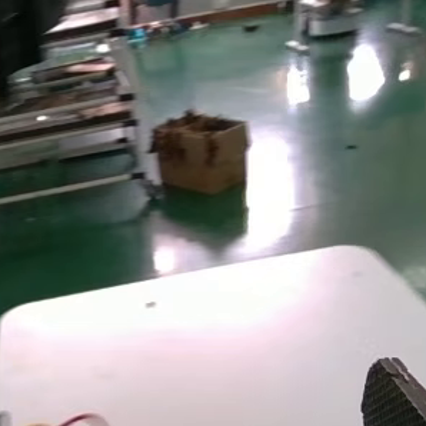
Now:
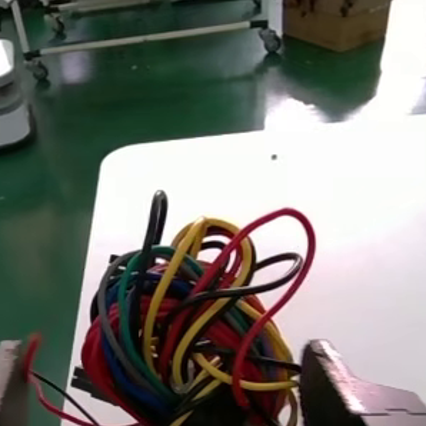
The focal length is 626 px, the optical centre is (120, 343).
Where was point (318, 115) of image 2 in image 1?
[199, 250]
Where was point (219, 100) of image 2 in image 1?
[110, 243]
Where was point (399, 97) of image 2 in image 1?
[267, 230]
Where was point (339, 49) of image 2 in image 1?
[210, 192]
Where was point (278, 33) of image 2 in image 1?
[156, 182]
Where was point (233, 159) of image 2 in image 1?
[116, 309]
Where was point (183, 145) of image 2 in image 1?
[72, 300]
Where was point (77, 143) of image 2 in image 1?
out of view
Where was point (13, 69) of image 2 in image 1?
out of view
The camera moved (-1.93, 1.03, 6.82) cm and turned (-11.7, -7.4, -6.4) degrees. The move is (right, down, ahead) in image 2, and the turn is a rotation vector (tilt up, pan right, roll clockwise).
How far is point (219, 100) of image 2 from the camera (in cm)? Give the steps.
Match in image 1: (110, 243)
Lens distortion: small
Corrected for the turn = (110, 243) rotated by (11.7, 7.4, 6.4) degrees = (212, 108)
Disparity in y = 108 - 100 = 8 px, too small to triangulate
Depth ≈ 226.3 cm
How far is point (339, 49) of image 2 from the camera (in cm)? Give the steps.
Match in image 1: (210, 192)
Lens distortion: small
Corrected for the turn = (210, 192) rotated by (11.7, 7.4, 6.4) degrees = (331, 58)
Disparity in y = 58 - 49 = 9 px, too small to triangulate
Depth ≈ 229.0 cm
